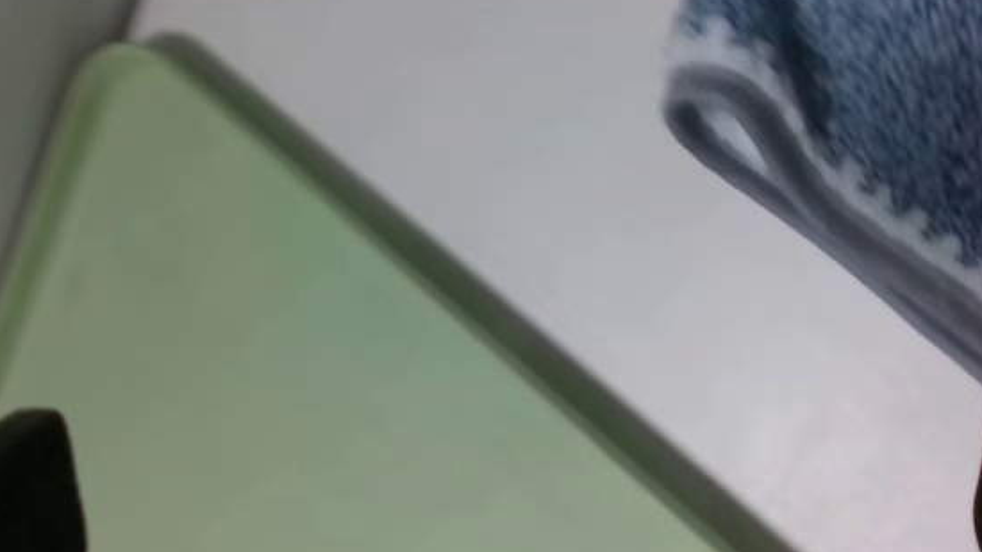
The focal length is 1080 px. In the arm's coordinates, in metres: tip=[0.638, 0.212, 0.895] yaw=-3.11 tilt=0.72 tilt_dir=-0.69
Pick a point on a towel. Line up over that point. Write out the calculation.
Towel: at (861, 41)
Going straight down, the gripper lands at: (851, 371)
Error right in the image ≈ 0.014 m
Error up in the image ≈ 0.065 m
Image right, in the arm's axes = (cos(yaw), sin(yaw)) = (cos(-3.11), sin(-3.11)) = (-1.000, -0.032)
Image up, in the arm's axes = (-sin(yaw), cos(yaw)) = (0.032, -1.000)
Move = error right × image right + error up × image up = 0.014 × (-1.000, -0.032) + 0.065 × (0.032, -1.000) = (-0.012, -0.065) m
Target = tip + move = (0.638, 0.212) + (-0.012, -0.065) = (0.626, 0.147) m
Distance to move = √((-0.012)² + (-0.065)²) = 0.066 m
Lined up before moving (within 0.02 m)? 0.066 ≥ 0.02, so no
